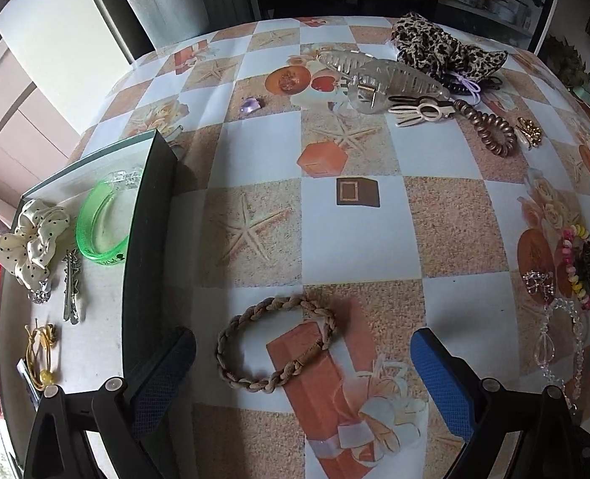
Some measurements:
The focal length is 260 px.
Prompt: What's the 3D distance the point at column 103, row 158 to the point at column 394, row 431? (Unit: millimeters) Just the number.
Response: 268

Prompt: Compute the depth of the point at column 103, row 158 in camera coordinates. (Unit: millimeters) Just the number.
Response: 159

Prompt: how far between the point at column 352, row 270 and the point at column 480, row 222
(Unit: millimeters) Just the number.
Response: 90

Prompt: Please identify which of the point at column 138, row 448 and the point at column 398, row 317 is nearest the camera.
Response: point at column 138, row 448

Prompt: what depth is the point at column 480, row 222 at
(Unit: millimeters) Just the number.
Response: 131

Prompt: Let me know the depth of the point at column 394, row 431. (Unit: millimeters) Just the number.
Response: 96

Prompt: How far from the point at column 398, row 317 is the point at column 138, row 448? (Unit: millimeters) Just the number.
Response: 122

